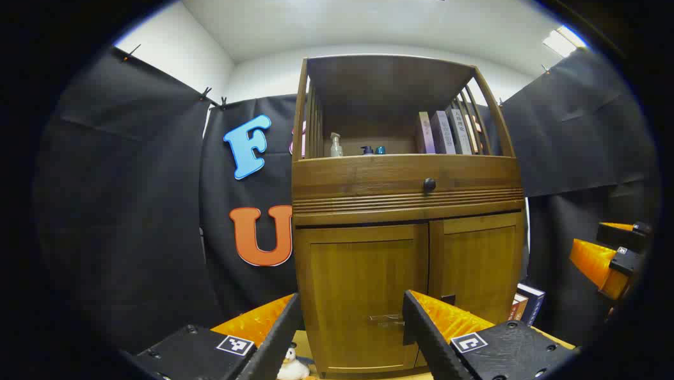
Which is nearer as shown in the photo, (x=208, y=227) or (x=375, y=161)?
(x=375, y=161)

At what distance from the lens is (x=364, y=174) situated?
0.387m

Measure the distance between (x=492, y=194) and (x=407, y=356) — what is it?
1.605 ft

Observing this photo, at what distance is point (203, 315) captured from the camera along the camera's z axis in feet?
1.869

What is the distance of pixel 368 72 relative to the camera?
576mm

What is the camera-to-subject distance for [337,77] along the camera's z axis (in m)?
0.603

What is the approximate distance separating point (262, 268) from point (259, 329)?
2.630 feet

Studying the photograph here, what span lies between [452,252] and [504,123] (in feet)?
1.452

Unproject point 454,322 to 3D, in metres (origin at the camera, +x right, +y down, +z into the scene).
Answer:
(0.064, 0.083, 0.077)

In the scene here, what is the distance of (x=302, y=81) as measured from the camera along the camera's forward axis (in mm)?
496

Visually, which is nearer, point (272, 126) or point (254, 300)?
point (254, 300)

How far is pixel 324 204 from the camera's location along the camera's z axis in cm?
37.9

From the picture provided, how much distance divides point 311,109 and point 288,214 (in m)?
0.478

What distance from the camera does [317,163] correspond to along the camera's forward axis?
1.306 feet

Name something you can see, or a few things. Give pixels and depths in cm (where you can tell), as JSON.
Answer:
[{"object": "metal handle", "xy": [388, 318], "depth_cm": 33.9}, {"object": "shoe cabinet", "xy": [405, 228], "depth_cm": 36.2}, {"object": "toy duck", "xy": [293, 370]}, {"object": "dark knob", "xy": [429, 184], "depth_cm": 36.5}]

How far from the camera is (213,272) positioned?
728mm

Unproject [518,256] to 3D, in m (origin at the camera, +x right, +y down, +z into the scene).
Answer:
(0.426, 0.169, 0.316)
